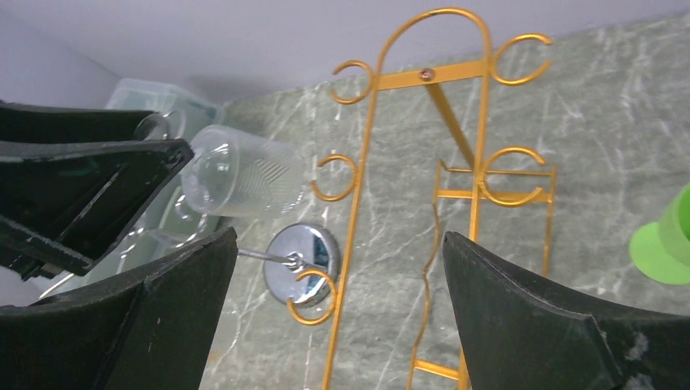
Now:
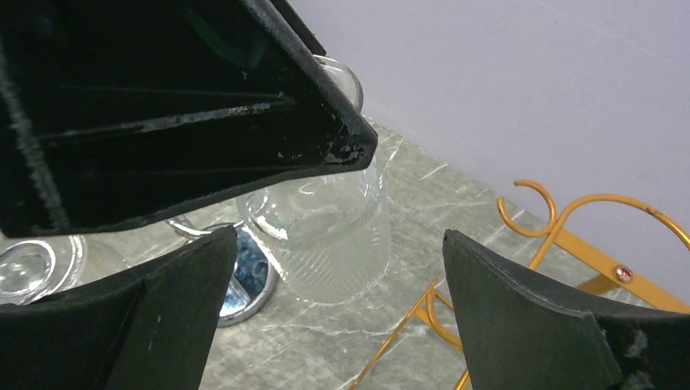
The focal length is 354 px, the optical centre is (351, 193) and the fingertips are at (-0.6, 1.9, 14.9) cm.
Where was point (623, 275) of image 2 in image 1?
[426, 75]
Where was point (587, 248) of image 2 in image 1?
[399, 76]
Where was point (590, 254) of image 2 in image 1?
[402, 79]
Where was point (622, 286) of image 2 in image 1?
[433, 83]
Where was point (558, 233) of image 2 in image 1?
[378, 82]
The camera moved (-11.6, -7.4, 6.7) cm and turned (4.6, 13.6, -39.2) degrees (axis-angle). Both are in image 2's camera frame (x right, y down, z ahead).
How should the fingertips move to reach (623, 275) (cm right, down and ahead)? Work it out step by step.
In image 1: (426, 75)
Lens distortion: small
With the camera's turn undone = (426, 75) rotated by (-4.6, -13.6, 39.2) degrees = (391, 150)
Parallax in x = 391 - 623 = -232 px
Pixels from centre = 391 - 351 = 40 px
Depth = (focal length * move right - pixels from centre * move ahead) / parallax = (354 * (-11.6) - 40 * 6.7) / (-232) = (-4106.4 - 268) / (-232) = -4374.4 / (-232) = 18.9 cm
Right of the camera ~ 14.7 cm
Down from the camera ~ 4.5 cm
From the fingertips = (right, down, depth) - fingertips = (14.7, 4.5, 18.9) - (-0.6, 1.9, 14.9) = (15.3, 2.6, 4.0) cm
Between the fingers? no
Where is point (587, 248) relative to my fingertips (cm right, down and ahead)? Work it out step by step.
In image 1: (399, 76)
Lens distortion: small
With the camera's turn undone = (399, 76) rotated by (-4.6, -13.6, 39.2) degrees = (372, 134)
Parallax in x = 372 - 587 = -215 px
Pixels from centre = 372 - 351 = 21 px
Depth = (focal length * move right - pixels from centre * move ahead) / parallax = (354 * (-11.6) - 21 * 6.7) / (-215) = (-4106.4 - 140.7) / (-215) = -4247.1 / (-215) = 19.8 cm
Right of the camera ~ 13.4 cm
Down from the camera ~ 3.1 cm
From the fingertips = (right, down, depth) - fingertips = (13.4, 3.1, 19.8) - (-0.6, 1.9, 14.9) = (14.0, 1.2, 4.9) cm
Between the fingers? no
